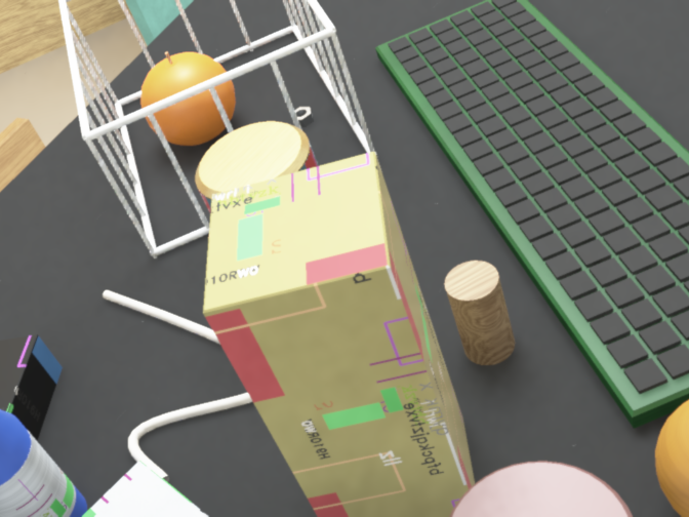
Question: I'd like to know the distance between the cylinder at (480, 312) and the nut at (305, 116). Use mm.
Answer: Roughly 311 mm

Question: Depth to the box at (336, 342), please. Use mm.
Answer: Roughly 382 mm

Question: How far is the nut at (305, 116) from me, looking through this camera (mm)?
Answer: Roughly 782 mm

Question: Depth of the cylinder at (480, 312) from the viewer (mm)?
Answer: Roughly 528 mm

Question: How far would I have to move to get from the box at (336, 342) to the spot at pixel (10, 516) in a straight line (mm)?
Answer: Roughly 252 mm

